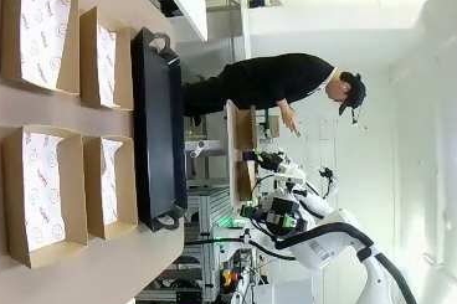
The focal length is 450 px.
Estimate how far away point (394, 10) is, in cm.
385.1
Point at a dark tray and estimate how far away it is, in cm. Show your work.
Location: (163, 197)
Edge pixels: (153, 33), (163, 228)
Apparent span = √((163 − 153)² + (228 − 33)²) = 195 px
Actual span ≈ 40.8 cm
Depth = focal length × actual span / apparent span = 450 × 40.8 / 195 = 94.2 cm
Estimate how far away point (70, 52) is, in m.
0.544
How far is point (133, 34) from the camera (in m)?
0.804
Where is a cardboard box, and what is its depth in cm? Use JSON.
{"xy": [93, 17], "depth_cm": 57.6}
